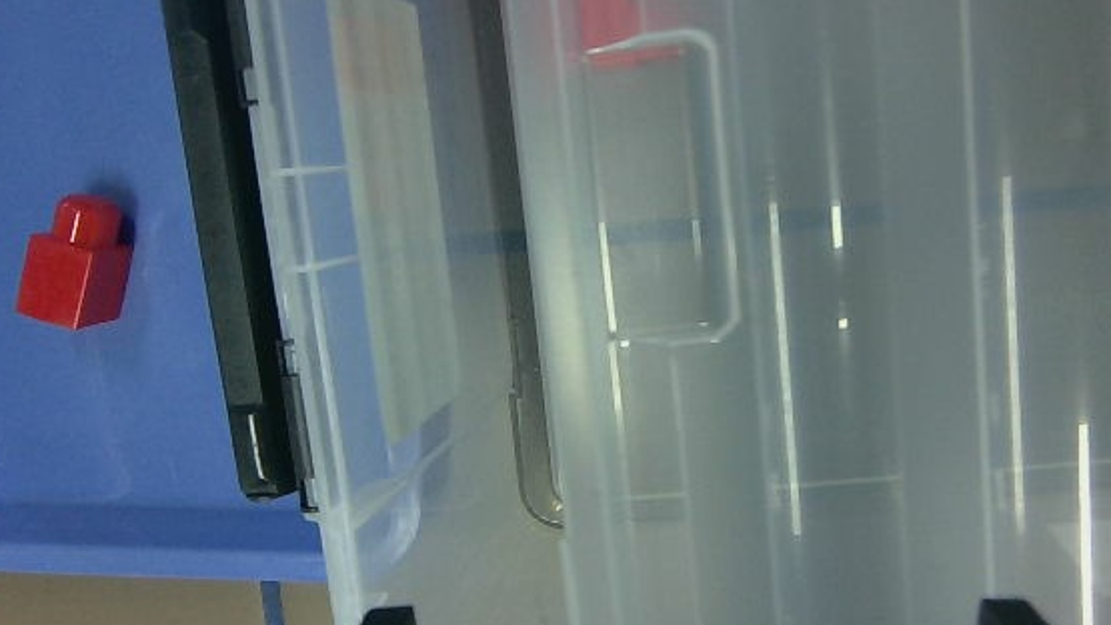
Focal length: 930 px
What is the real-world size of the red block at x=79, y=265 at its longest? Report lengths in centimeters. No need to be exact. -> 6 centimeters.
